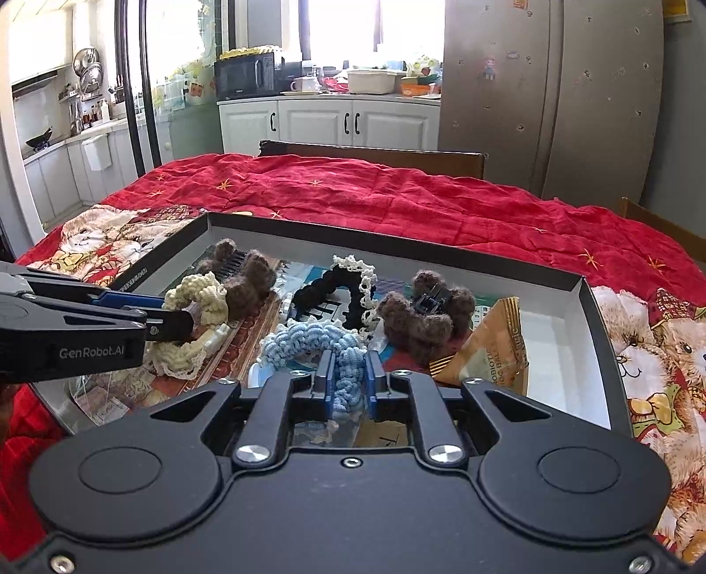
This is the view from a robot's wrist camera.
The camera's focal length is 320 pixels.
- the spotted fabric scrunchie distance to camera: not found
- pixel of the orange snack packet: [494, 349]
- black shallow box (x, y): [596, 318]
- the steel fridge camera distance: 873 mm
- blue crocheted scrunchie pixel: [309, 342]
